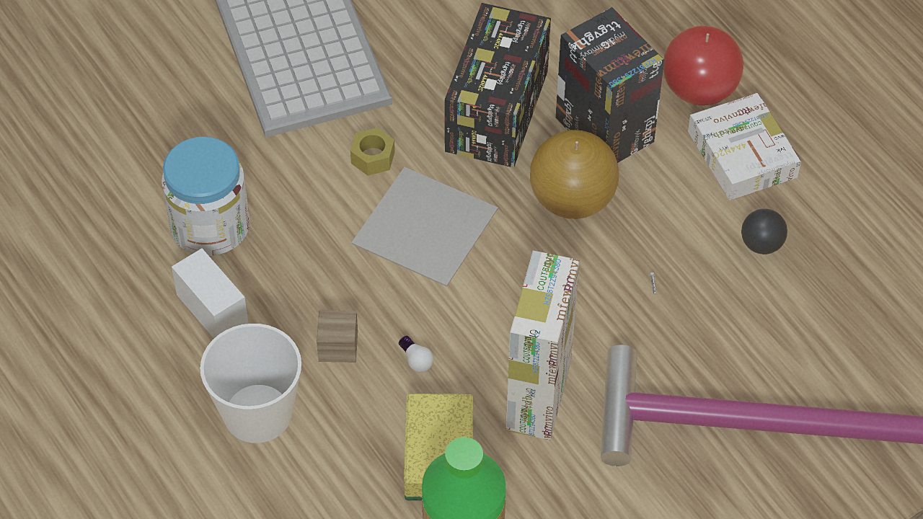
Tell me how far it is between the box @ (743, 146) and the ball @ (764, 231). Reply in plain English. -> My estimate is 0.11 metres.
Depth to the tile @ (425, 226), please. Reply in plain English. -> 2.03 metres or so.
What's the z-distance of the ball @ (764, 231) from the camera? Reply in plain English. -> I'd say 1.98 metres.
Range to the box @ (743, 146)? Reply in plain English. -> Depth: 2.05 metres.
